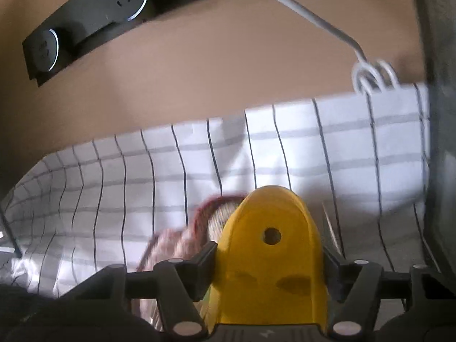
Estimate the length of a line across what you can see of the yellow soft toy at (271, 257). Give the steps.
True size ~ 4.7 cm
Edge pixels: (216, 258), (323, 257)
Size in the image = sqrt((323 - 216)**2 + (258 - 257)**2) = 107 px
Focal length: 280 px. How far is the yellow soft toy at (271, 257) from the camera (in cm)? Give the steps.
Depth = focal length * true size / size in the image = 280 * 4.7 / 107 = 12.3 cm
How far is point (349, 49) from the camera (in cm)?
24.6
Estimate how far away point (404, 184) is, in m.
0.262
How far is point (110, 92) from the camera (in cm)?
30.1
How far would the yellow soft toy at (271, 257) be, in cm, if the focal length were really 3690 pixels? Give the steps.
Depth = focal length * true size / size in the image = 3690 * 4.7 / 107 = 162.1 cm
